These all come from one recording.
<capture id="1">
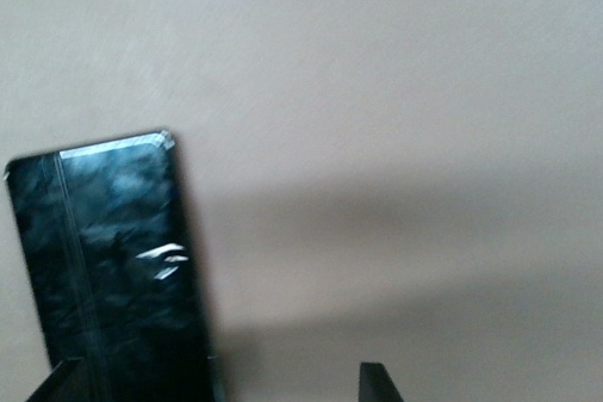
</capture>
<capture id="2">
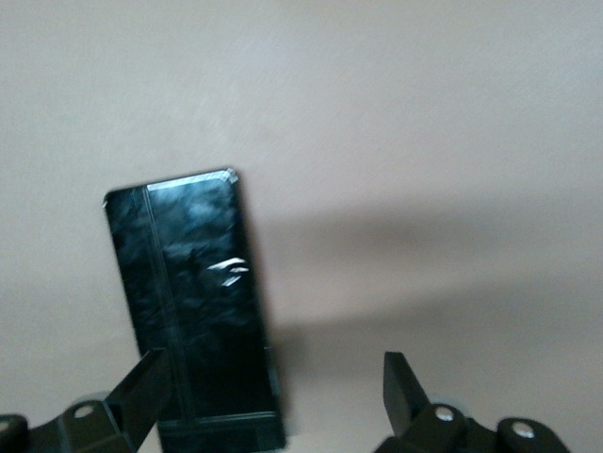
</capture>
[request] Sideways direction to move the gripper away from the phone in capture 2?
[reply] right
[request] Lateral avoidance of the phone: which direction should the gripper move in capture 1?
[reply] right
